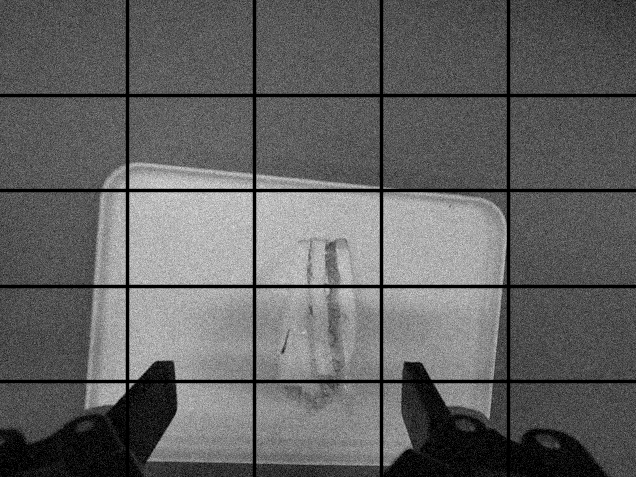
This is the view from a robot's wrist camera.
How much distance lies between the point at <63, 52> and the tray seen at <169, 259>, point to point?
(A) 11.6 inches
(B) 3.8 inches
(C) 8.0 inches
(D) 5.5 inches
(C) 8.0 inches
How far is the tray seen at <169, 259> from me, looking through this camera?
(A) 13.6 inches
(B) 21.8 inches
(A) 13.6 inches
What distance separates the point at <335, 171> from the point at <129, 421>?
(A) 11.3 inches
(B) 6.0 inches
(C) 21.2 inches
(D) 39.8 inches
(A) 11.3 inches
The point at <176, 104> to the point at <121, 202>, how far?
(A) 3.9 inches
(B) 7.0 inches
(A) 3.9 inches
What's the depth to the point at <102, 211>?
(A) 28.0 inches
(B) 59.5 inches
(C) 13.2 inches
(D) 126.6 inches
(C) 13.2 inches
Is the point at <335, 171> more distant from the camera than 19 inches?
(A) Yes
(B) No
(B) No
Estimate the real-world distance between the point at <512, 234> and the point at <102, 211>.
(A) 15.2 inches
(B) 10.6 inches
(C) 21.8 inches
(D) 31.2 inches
(A) 15.2 inches
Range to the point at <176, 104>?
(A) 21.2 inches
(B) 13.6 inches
(B) 13.6 inches
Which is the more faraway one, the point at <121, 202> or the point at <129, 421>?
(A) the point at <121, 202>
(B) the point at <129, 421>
(A) the point at <121, 202>
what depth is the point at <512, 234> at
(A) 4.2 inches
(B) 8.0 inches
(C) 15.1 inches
(C) 15.1 inches
